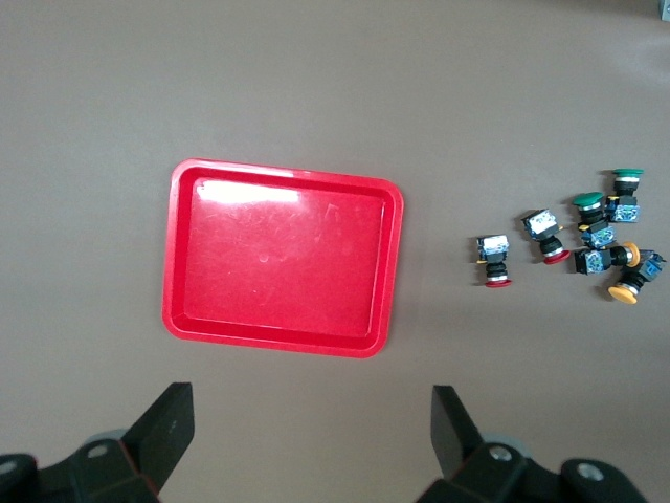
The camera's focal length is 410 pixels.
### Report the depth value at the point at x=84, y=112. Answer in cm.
58.8 centimetres

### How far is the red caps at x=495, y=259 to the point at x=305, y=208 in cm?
29.2 centimetres

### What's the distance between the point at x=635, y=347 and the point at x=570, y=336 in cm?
11.0 centimetres

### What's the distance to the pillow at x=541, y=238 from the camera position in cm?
Not in the image

